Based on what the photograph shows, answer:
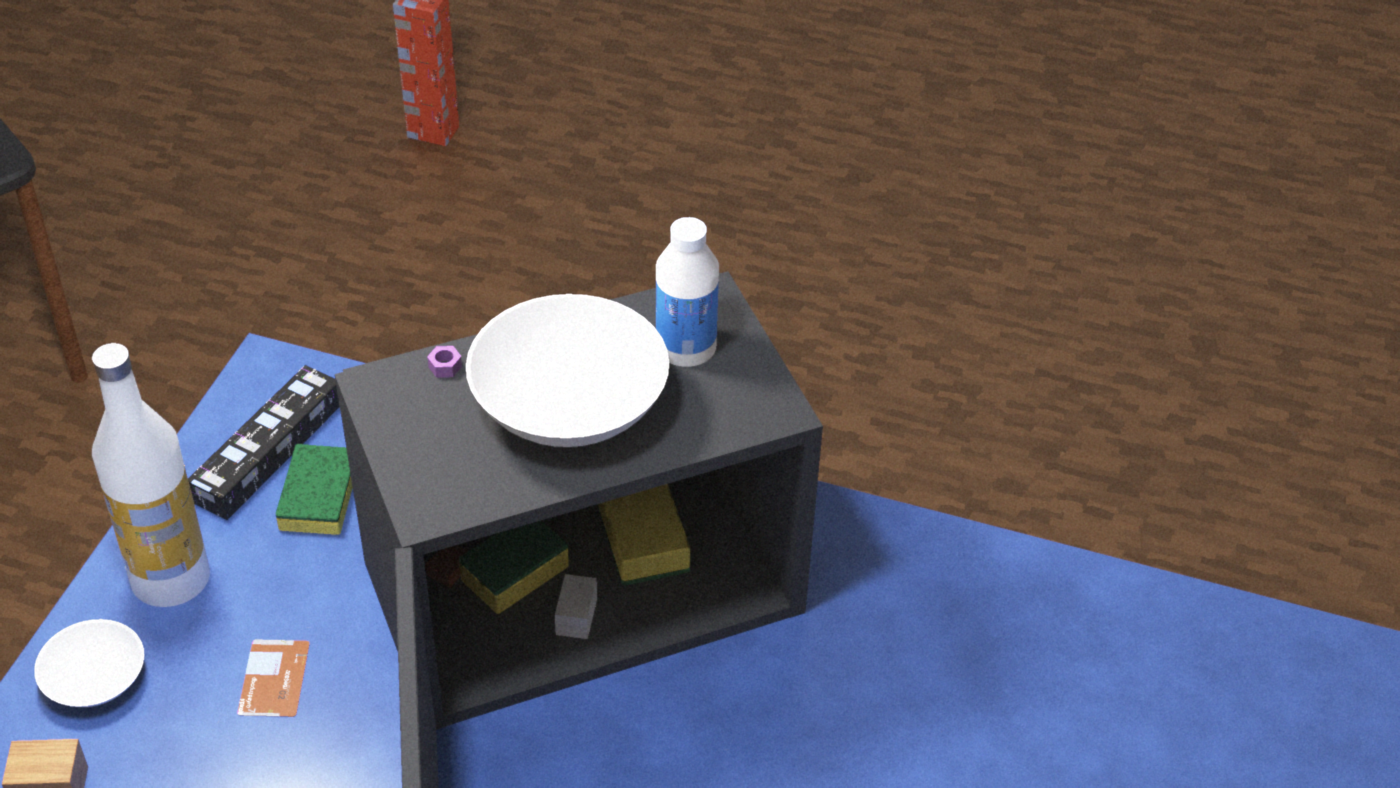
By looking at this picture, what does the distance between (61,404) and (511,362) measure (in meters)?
1.815

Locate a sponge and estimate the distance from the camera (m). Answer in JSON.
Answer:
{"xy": [513, 564], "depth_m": 1.882}

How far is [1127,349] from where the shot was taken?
3.462 metres

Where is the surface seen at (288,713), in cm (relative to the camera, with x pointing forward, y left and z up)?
(181.9, 37.7, -29.3)

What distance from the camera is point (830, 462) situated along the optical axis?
10.705 ft

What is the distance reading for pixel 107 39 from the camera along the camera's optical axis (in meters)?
4.032

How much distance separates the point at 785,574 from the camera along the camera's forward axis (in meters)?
1.884

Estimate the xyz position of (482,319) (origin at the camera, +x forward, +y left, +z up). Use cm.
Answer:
(348.3, 38.1, 13.1)

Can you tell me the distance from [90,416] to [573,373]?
1.790 meters

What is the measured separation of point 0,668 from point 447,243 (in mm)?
1120

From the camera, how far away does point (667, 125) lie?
3.873 metres

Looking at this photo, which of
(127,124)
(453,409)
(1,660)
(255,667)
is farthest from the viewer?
(127,124)

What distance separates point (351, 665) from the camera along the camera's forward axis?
1.859 m

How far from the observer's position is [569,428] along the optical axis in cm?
171.1

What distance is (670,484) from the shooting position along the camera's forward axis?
200.2 cm

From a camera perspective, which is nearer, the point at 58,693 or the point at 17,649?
the point at 58,693

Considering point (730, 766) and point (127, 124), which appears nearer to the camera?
point (730, 766)

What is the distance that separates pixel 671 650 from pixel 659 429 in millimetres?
260
